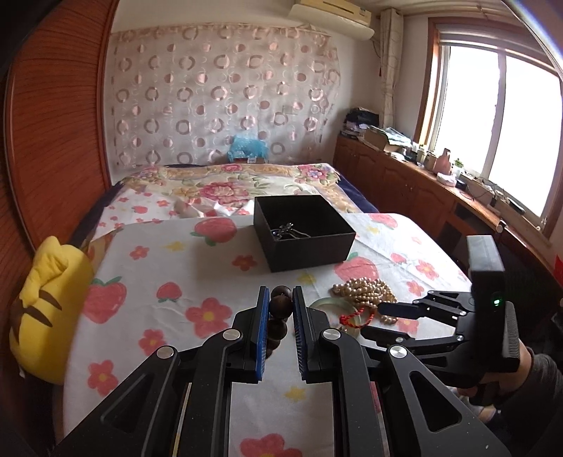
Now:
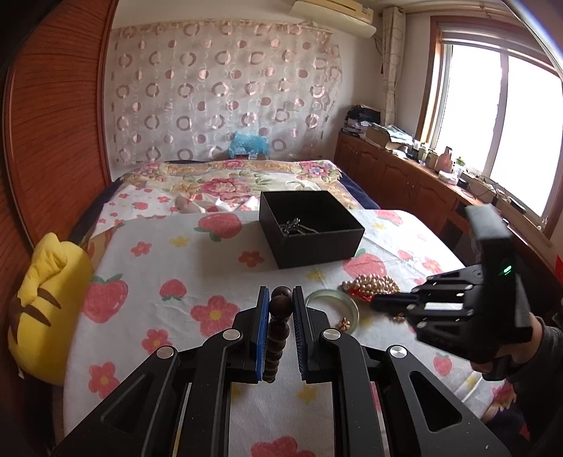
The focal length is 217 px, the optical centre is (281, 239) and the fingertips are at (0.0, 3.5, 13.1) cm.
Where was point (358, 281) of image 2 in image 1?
[349, 284]
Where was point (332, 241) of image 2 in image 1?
[323, 245]
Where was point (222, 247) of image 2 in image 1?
[217, 251]
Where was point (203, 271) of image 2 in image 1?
[198, 274]
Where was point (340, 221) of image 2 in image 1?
[333, 226]
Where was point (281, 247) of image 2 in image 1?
[273, 251]
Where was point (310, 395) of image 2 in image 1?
[298, 394]
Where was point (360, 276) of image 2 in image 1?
[351, 280]
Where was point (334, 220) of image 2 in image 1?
[327, 224]
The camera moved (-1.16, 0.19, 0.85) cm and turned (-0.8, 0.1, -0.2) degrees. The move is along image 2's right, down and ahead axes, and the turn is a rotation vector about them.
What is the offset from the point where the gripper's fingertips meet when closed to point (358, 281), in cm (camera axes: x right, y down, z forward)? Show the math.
In image 1: (349, 284)
Lens distortion: too large to triangulate
Estimated depth: about 27.4 cm
Right of the camera: about 10.4 cm
Down from the camera: about 5.7 cm
From the fingertips = (right, down, depth) - fingertips = (10.4, 5.7, 27.4) - (0.0, 3.5, 13.1) = (10.4, 2.2, 14.3) cm
Between the fingers? no
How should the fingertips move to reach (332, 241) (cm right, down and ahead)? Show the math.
In image 1: (323, 245)
Lens distortion: small
Corrected for the turn = (323, 245) rotated by (0.8, -0.1, 0.2) degrees = (323, 242)
Shift in x = 323 - 332 = -9 px, too small to triangulate
Estimated depth: about 28.9 cm
Right of the camera: about 7.0 cm
Down from the camera: about 0.3 cm
From the fingertips = (right, down, depth) - fingertips = (7.0, 0.3, 28.9) - (0.0, 3.5, 13.1) = (7.0, -3.2, 15.8) cm
Between the fingers? no
